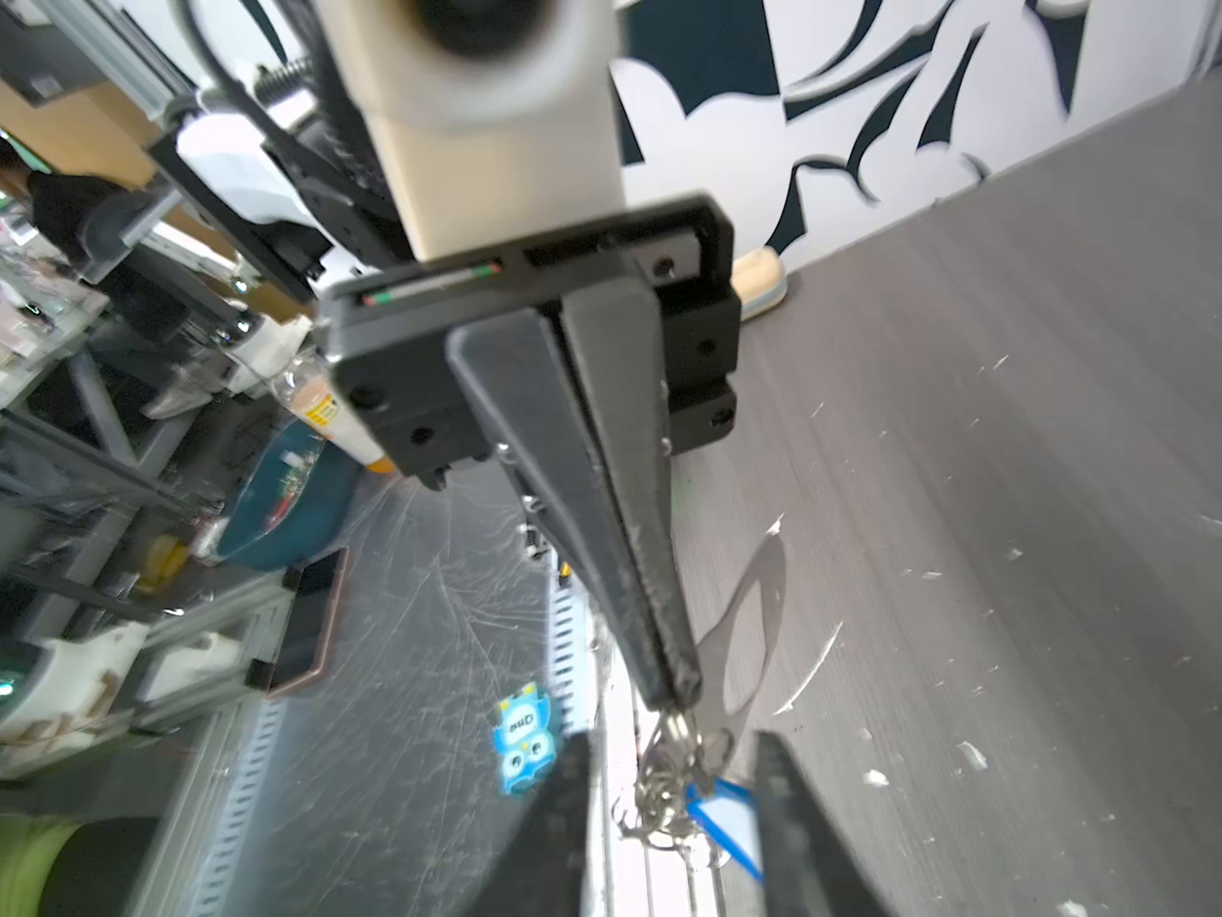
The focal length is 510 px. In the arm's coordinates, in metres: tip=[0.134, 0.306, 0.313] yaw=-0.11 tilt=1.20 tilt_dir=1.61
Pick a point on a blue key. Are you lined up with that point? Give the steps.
Blue key: pixel (725, 818)
Where the gripper would land if it went straight down: (853, 875)
Gap right in the image: about 0.006 m, after correcting for the viewing angle (in raw pixels, the point is left of the landing spot)
Gap up in the image: about -0.007 m, after correcting for the viewing angle (in raw pixels, the point is above the landing spot)
Image right, in the arm's axes = (cos(yaw), sin(yaw)) = (cos(-0.11), sin(-0.11)) = (0.994, -0.110)
Image up, in the arm's axes = (-sin(yaw), cos(yaw)) = (0.110, 0.994)
Move = gap right * image right + gap up * image up = 0.006 * (0.994, -0.110) + (-0.007) * (0.110, 0.994) = (0.005, -0.008) m
Target = tip + move = (0.134, 0.306) + (0.005, -0.008) = (0.139, 0.298) m
Distance to move = sqrt(0.005^2 + (-0.008)^2) = 0.009 m
Lined up (within 0.02 m)? 0.009 < 0.02, so yes
